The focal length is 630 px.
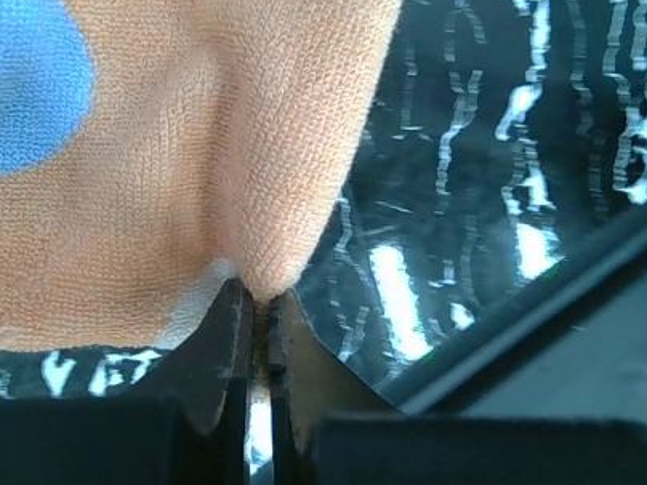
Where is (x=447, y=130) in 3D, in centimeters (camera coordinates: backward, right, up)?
(-21.2, 4.1, 3.8)

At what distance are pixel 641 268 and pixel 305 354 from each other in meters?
0.260

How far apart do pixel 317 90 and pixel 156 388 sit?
0.062m

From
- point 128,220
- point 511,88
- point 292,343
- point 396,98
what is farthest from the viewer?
point 511,88

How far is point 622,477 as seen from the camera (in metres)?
0.034

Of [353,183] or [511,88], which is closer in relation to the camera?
[353,183]

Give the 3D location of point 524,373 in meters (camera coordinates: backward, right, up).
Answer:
(-0.289, 0.089, -0.058)

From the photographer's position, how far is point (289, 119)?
0.117 metres

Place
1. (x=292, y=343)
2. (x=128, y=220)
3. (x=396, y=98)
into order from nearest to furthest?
1. (x=292, y=343)
2. (x=128, y=220)
3. (x=396, y=98)

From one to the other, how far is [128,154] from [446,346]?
0.169 meters

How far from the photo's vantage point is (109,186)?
12.4 cm

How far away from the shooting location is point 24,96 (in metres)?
0.117

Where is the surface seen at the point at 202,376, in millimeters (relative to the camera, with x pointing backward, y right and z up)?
(-87, -17, -19)

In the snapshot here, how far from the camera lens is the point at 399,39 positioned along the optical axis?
0.188 metres

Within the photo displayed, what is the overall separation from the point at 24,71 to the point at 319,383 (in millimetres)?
82

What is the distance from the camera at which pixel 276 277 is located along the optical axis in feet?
0.416

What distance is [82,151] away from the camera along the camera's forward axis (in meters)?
0.123

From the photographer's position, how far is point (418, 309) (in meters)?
0.237

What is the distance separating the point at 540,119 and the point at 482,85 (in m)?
0.034

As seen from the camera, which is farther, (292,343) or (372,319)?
(372,319)

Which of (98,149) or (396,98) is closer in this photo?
(98,149)

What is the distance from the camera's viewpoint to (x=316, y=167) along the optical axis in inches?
4.73

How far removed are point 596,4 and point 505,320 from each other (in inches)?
5.03
